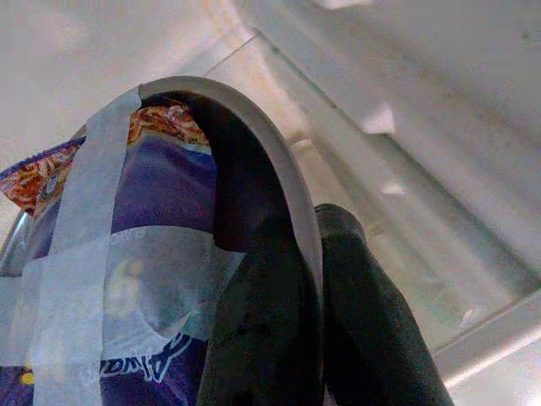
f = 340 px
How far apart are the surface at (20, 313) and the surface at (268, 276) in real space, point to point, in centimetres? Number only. 9.7
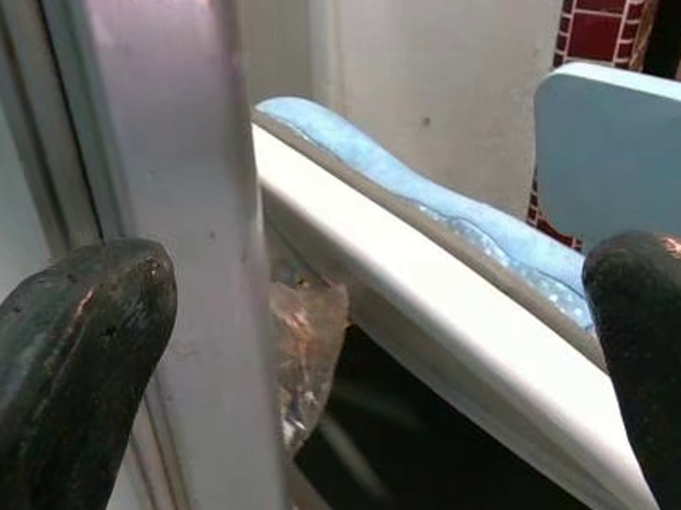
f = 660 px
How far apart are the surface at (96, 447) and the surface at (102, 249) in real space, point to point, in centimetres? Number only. 2.7
